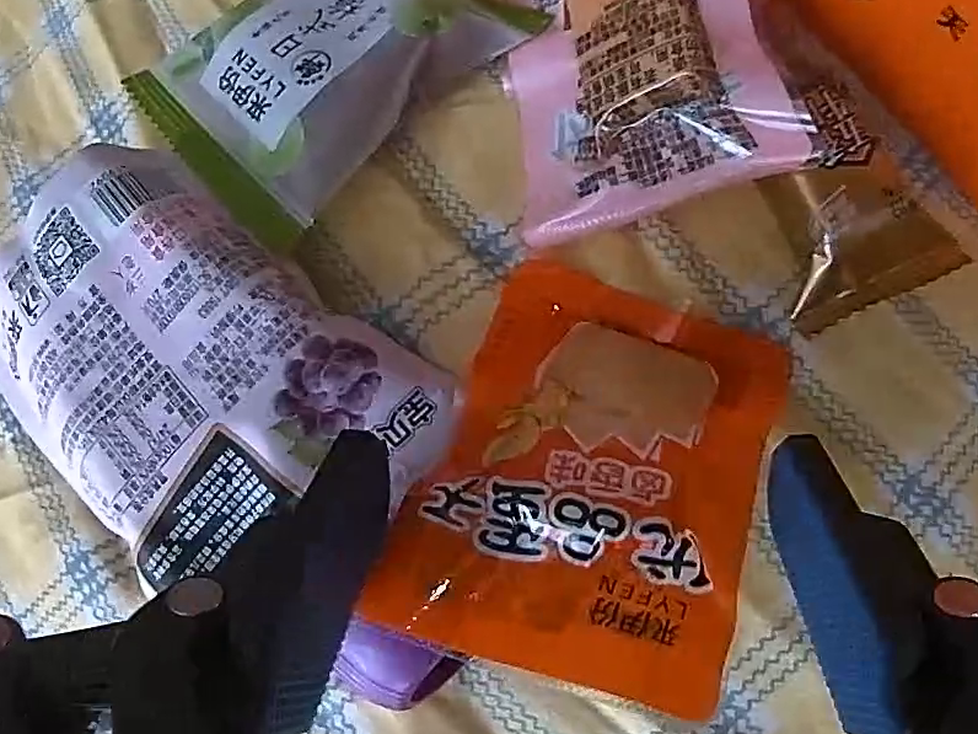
farther one between the orange packet at pixel <597, 483> and the green packet at pixel <322, 74>	The green packet
farther one between the pink packet at pixel <656, 74> and the purple packet at pixel <179, 348>	The pink packet
the orange packet at pixel <597, 483> grip opening	54 mm
distance from camera to the brown packet at pixel <880, 247>	136 mm
